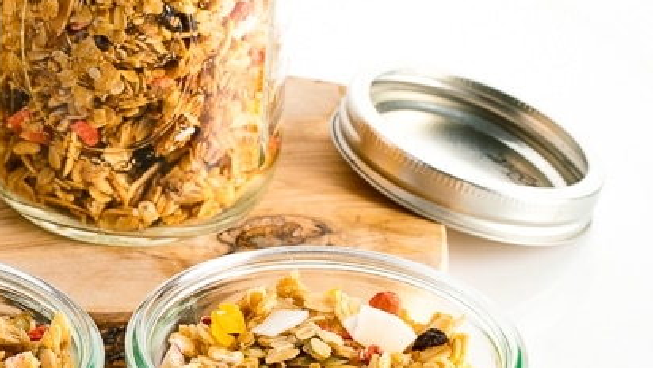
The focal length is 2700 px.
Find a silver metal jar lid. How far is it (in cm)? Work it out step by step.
Location: (468, 156)
Endpoints: (341, 105), (591, 207)
Size in pixels = √((591 - 341)² + (207 - 105)²) = 270 px
Physical size ≈ 9.0 cm
Distance from the camera = focal length · physical size / size in pixels = 2700 · 9.0 / 270 = 90.0 cm
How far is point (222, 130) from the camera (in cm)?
82.1
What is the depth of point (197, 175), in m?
0.826
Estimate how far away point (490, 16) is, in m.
1.103
